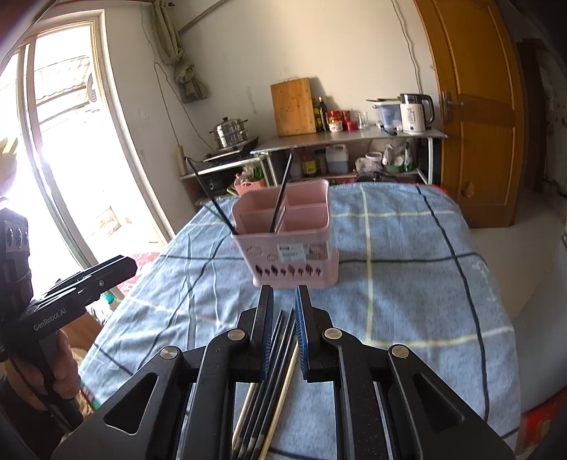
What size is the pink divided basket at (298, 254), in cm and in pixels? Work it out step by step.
True span ≈ 17.1 cm
Opposite edges: (277, 187), (291, 288)
Span in the image = √((291 - 277)² + (288 - 187)²) = 102 px
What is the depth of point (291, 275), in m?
0.346
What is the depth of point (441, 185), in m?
1.155
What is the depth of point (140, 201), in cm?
136.5
